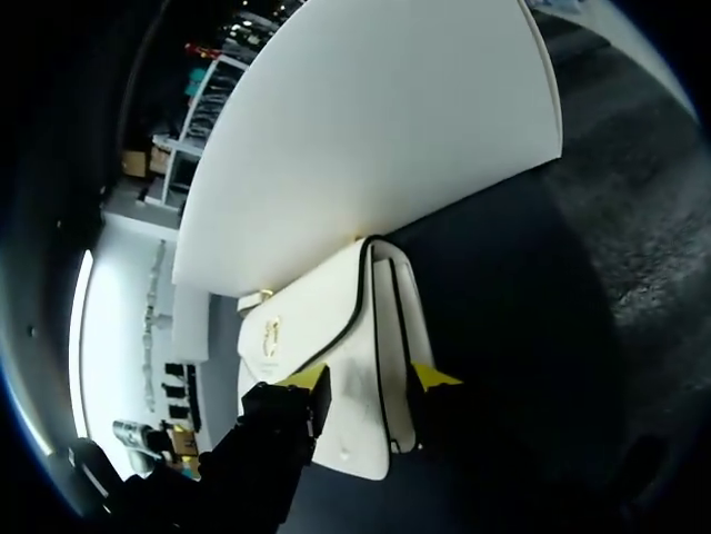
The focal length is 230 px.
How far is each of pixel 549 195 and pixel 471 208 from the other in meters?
0.054

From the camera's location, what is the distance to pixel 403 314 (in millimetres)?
134

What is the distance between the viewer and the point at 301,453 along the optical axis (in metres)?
0.063

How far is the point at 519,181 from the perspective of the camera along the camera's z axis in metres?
0.118

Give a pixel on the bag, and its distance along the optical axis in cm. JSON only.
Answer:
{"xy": [332, 334], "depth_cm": 11.7}

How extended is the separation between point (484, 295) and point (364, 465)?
11.0 cm

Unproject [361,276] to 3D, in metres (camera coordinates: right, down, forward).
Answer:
(-0.003, 0.000, 0.120)

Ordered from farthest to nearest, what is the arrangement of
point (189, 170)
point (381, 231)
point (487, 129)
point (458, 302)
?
point (189, 170) → point (381, 231) → point (458, 302) → point (487, 129)

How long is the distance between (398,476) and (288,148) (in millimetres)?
226

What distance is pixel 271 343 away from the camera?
0.162 metres

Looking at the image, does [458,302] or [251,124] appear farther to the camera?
[458,302]

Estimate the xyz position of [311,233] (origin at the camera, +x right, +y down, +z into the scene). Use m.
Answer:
(-0.043, -0.033, 0.177)

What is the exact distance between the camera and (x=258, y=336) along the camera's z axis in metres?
0.184

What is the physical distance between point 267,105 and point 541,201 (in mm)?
152

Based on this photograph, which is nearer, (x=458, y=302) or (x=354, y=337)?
(x=354, y=337)

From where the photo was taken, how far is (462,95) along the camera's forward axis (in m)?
0.077

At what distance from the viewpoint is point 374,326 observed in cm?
10.3

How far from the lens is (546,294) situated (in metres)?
0.099
